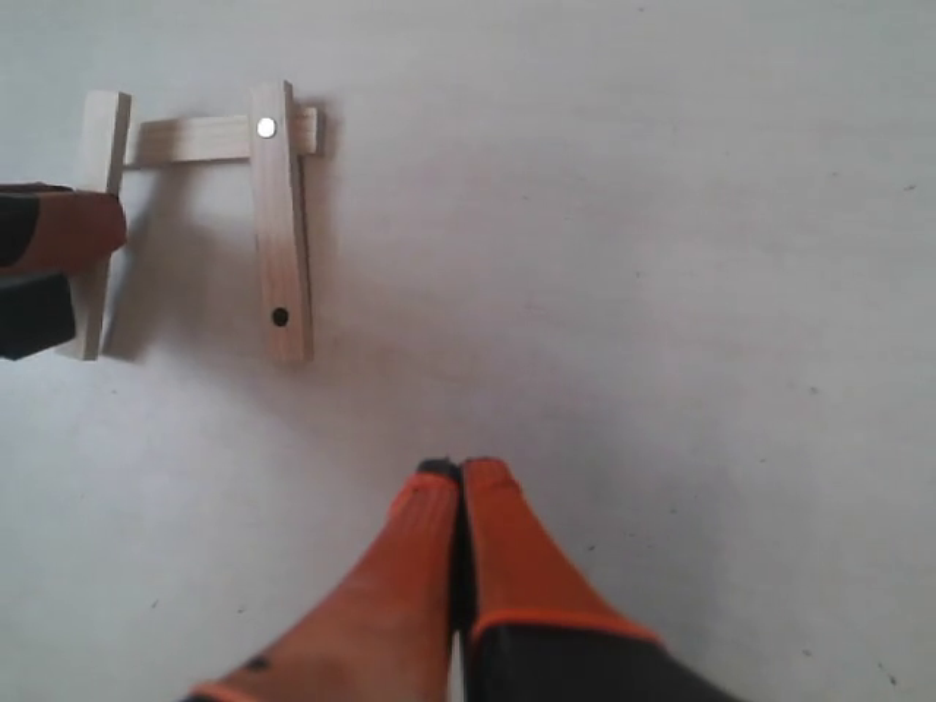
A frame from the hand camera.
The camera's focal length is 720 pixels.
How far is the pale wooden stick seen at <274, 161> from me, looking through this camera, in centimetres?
28.1 centimetres
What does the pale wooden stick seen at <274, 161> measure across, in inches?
0.7 inches
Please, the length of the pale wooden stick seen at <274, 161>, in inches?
4.3 inches
